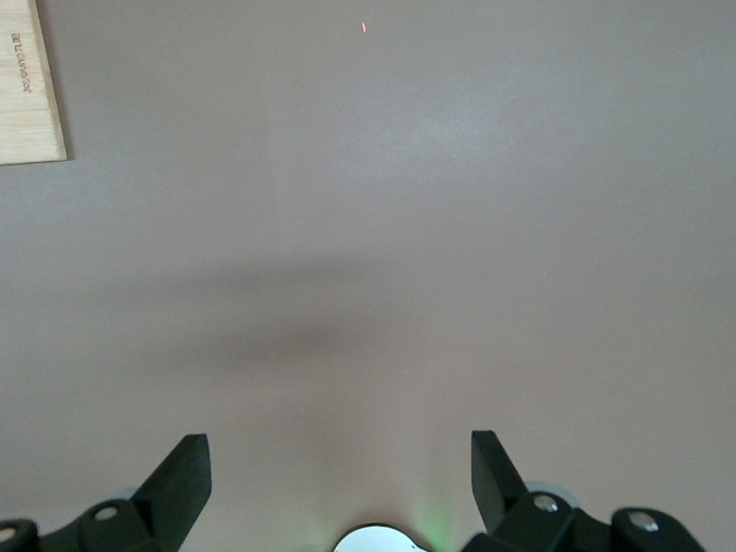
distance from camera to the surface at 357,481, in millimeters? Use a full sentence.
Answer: The z-distance from the camera to the surface at 357,481 is 699 mm.
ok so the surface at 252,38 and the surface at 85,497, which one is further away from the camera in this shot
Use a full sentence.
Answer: Of the surface at 252,38 and the surface at 85,497, the one with the larger depth is the surface at 85,497.
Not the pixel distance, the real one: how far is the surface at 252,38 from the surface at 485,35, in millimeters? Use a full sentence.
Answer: The actual distance between the surface at 252,38 and the surface at 485,35 is close to 300 mm.
